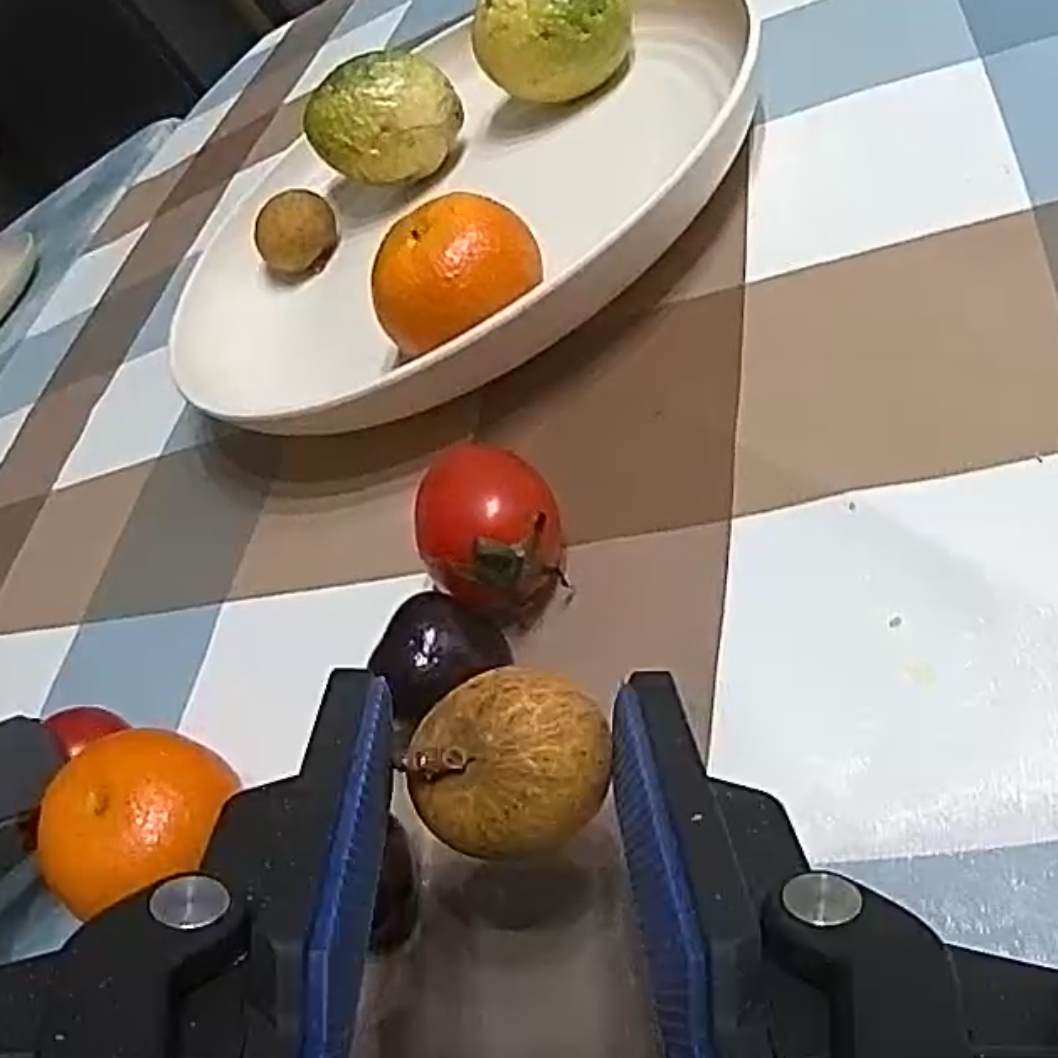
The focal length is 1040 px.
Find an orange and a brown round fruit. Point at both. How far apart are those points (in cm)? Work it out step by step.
Orange: at (453, 259), depth ≈ 23.1 cm
Brown round fruit: at (295, 229), depth ≈ 32.4 cm
Difference in the image plane ≈ 6.2 cm
Depth difference = 32.4 - 23.1 = 9.3 cm
Total distance = √(difference in the image plane² + depth difference²) = √(6.2² + 9.3²) = 11.2 cm
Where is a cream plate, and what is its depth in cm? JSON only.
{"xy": [621, 169], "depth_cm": 27.4}
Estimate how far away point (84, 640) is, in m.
0.28
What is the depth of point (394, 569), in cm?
22.4
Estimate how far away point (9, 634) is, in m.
0.31
